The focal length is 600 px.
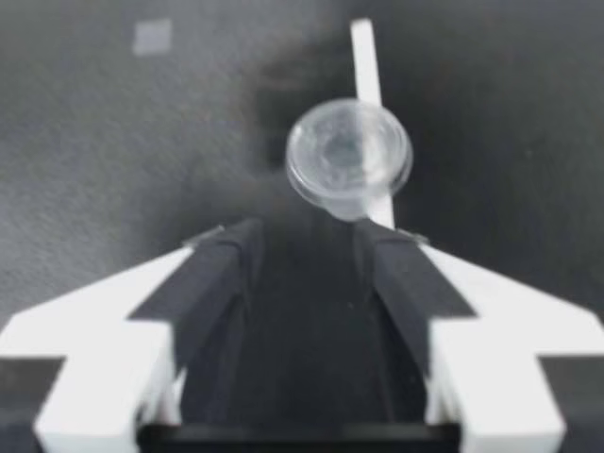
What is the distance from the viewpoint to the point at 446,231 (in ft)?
0.793

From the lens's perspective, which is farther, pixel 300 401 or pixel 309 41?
pixel 309 41

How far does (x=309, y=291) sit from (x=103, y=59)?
17.5 cm

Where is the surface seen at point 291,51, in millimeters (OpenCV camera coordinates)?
(-4, -92, 299)

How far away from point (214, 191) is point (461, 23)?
0.146 metres

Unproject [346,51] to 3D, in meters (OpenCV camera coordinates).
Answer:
(0.023, -0.090, 0.294)

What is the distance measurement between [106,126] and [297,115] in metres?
0.095

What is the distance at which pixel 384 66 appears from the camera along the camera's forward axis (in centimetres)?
28.7

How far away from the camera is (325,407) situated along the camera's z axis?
0.709ft

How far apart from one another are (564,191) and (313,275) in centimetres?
10.7

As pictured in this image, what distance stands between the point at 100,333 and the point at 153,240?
0.195 m

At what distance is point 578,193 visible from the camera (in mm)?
242

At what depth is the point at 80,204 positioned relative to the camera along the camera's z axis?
0.273 meters

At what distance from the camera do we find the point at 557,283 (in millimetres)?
226

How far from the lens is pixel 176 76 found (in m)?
0.303

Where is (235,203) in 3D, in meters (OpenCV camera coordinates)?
(-0.028, -0.014, 0.262)

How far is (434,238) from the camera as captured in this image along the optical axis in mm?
241

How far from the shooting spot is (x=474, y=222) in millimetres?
242

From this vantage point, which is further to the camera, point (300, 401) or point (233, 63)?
point (233, 63)

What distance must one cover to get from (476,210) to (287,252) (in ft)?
0.258
